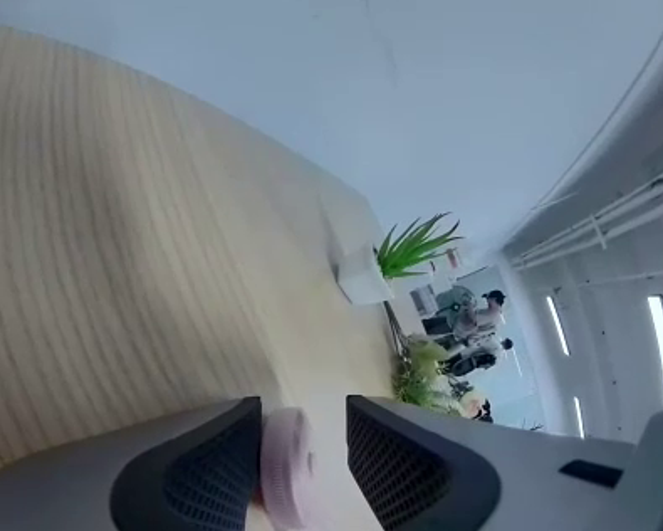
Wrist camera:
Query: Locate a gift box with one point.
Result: not found
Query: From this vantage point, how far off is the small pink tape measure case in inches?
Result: 3.2
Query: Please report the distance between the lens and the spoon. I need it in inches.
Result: no spoon visible
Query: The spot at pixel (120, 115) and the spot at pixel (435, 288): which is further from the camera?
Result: spot at pixel (435, 288)
